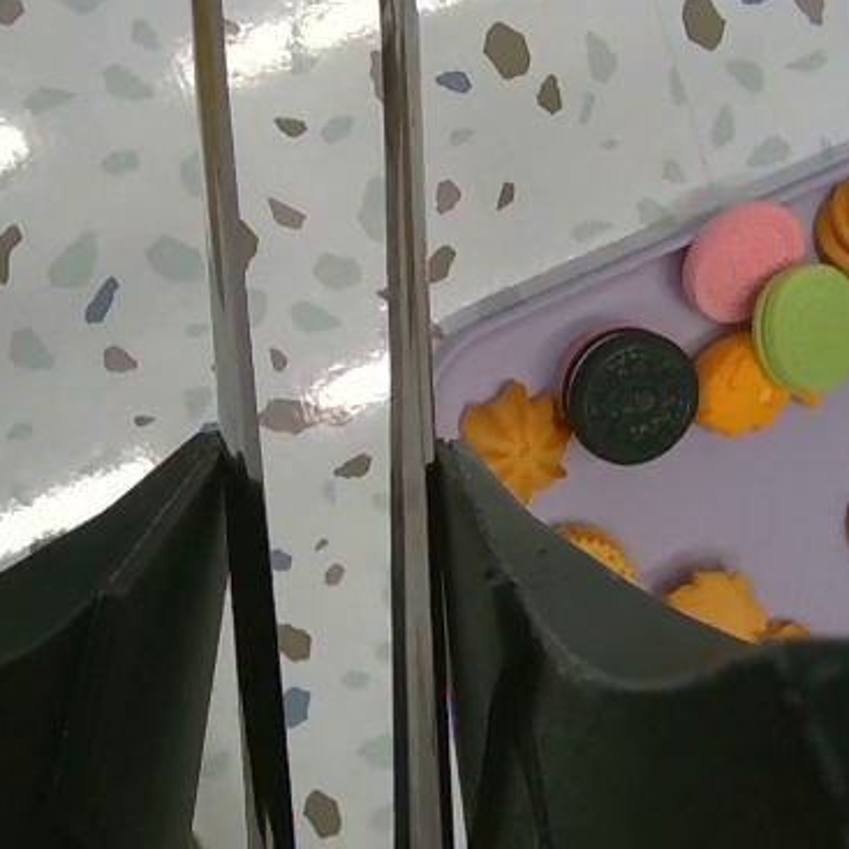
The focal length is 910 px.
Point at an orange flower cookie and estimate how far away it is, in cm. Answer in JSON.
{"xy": [517, 433], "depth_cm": 30.4}
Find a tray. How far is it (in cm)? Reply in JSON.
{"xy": [752, 503], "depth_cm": 33.6}
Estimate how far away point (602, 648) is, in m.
0.066
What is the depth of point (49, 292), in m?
0.285
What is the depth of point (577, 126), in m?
0.306
